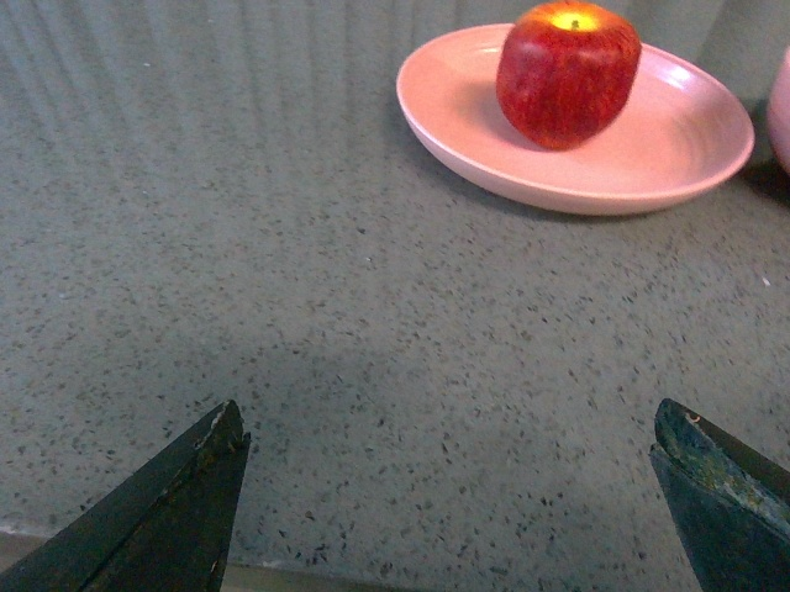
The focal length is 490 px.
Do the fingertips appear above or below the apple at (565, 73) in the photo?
below
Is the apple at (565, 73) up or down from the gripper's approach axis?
up
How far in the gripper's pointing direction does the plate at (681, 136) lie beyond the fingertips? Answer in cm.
~22.4 cm
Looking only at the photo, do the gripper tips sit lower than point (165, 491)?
no
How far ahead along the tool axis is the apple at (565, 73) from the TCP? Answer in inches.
~7.2 in
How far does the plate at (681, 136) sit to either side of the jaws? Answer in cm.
right 16.2 cm
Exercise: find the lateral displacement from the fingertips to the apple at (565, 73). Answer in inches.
right 2.9 in
